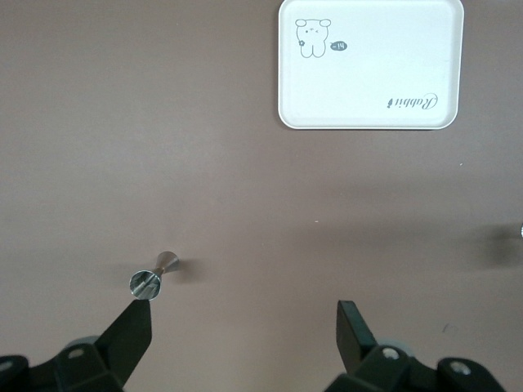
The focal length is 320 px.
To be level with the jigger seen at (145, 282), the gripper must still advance 12.2 inches.
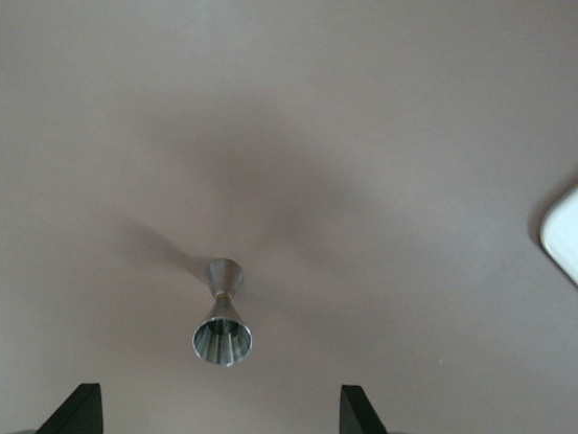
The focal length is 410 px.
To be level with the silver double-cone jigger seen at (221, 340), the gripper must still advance 6.9 inches.
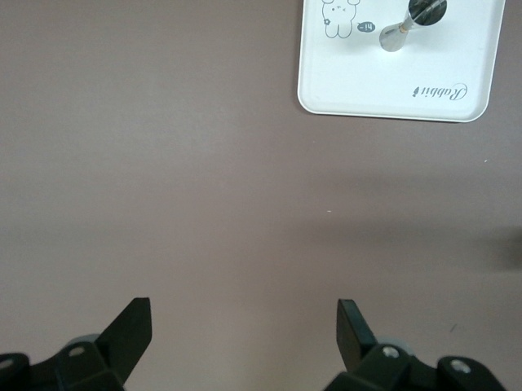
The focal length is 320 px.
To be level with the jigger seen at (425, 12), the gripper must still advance 10.0 inches.
